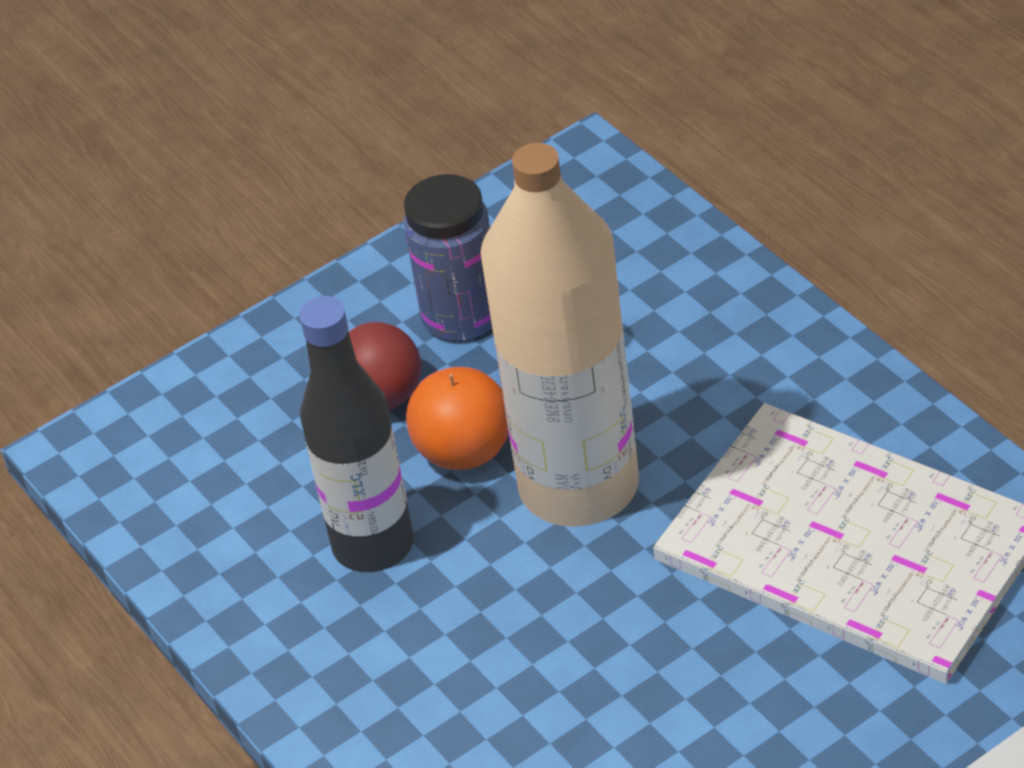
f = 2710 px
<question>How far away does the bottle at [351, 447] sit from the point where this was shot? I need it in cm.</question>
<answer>182</answer>
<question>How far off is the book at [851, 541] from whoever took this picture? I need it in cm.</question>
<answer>187</answer>
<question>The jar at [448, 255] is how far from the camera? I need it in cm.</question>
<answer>200</answer>
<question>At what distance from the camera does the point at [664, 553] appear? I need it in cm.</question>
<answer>189</answer>
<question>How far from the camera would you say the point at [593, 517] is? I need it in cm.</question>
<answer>192</answer>
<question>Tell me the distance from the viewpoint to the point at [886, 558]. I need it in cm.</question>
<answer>186</answer>
